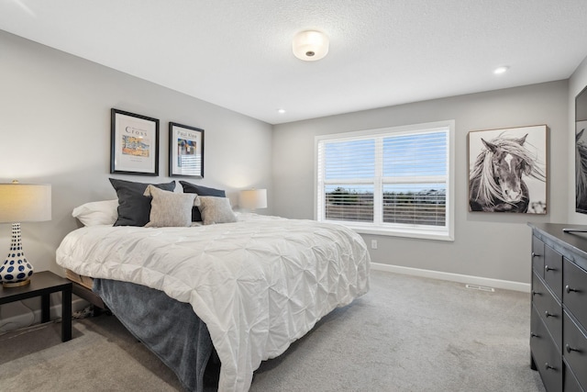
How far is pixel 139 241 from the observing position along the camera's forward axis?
72.3 inches

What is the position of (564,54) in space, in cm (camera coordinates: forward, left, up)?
(252, -240, 125)

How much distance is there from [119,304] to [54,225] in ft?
3.99

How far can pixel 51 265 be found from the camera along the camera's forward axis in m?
2.52

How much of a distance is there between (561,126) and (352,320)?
3.07 meters

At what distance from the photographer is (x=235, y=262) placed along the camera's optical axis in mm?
1493

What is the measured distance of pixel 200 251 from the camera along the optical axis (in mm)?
1559

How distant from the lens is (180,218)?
8.50ft

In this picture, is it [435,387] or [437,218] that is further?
[437,218]

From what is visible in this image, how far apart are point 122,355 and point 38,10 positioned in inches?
96.5

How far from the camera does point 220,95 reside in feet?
12.1

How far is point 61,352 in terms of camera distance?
6.42ft

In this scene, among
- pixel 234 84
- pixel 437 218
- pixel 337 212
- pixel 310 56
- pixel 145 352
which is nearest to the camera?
pixel 145 352

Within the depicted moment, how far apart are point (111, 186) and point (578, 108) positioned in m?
3.98

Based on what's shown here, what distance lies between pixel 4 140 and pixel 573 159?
5163mm

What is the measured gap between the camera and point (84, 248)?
2160mm

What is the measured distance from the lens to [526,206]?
3215 mm

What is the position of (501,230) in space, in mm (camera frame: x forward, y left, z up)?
(3371, -2457, -412)

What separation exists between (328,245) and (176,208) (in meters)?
1.41

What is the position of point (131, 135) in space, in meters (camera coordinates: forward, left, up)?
(3.06, 1.74, 0.65)

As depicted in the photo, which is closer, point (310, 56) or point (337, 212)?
point (310, 56)

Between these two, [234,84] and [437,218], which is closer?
[234,84]

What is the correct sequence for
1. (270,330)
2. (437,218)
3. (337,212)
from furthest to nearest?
(337,212), (437,218), (270,330)
